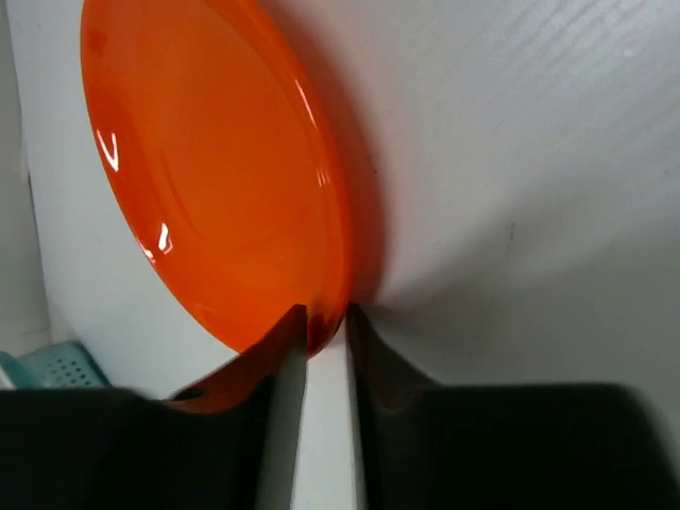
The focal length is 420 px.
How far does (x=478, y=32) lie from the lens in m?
0.086

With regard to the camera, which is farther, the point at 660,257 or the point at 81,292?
the point at 81,292

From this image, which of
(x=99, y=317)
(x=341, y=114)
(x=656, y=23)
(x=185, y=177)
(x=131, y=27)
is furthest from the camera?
(x=99, y=317)

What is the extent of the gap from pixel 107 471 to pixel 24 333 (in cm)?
87.6

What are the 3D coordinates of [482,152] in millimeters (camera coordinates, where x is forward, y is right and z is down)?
(96, 32, -24)

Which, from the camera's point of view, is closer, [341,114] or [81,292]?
[341,114]

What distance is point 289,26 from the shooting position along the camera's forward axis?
11.2 cm

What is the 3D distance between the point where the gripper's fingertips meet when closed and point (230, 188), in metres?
0.058

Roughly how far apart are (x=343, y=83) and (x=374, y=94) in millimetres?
10

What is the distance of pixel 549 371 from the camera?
0.109 m

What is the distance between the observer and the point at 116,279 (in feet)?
1.059

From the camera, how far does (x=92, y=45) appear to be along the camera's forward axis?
0.161 metres

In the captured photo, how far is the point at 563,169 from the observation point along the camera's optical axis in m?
0.087

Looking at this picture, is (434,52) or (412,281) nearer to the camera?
(434,52)

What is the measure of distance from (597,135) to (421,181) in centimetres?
4.1

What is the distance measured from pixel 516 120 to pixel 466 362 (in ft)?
0.233

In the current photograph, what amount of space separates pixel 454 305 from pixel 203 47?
0.110 metres

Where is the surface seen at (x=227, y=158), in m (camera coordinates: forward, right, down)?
(0.147, -0.040, -0.035)

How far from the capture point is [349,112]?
0.375ft

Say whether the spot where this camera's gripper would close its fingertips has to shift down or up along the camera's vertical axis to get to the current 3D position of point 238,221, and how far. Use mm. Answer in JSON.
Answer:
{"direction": "up", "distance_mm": 33}

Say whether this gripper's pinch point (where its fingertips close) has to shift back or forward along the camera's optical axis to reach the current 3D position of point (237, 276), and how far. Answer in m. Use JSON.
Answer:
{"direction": "forward", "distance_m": 0.028}

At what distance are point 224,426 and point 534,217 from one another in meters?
0.080

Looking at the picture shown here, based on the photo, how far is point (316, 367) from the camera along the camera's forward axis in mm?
183

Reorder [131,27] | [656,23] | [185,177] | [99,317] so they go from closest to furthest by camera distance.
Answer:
[656,23]
[131,27]
[185,177]
[99,317]

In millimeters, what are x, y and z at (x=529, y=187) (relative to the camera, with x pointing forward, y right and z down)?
(93, 42, -16)

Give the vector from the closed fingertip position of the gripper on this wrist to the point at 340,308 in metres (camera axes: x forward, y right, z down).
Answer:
(-0.016, 0.005, -0.003)

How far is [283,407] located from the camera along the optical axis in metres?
0.084
